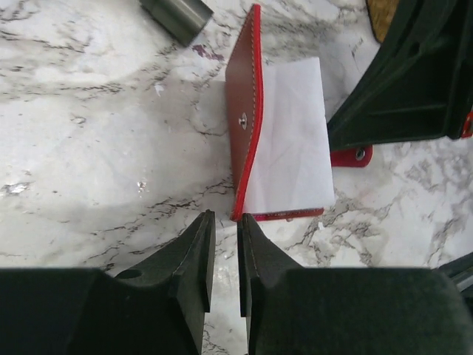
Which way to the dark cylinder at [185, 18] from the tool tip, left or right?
The dark cylinder at [185, 18]? left.
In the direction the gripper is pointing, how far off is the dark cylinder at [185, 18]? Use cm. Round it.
Looks like 11 centimetres.
